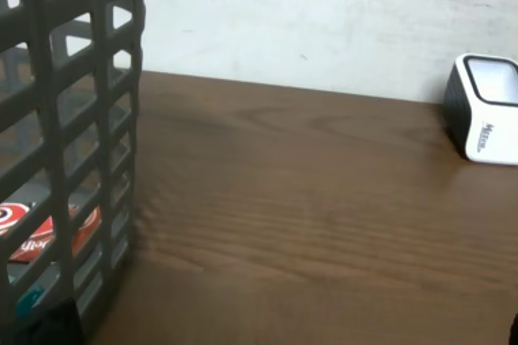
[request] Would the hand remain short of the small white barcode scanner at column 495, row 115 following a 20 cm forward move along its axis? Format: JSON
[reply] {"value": true}
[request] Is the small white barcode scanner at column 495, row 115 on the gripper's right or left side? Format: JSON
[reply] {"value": "right"}
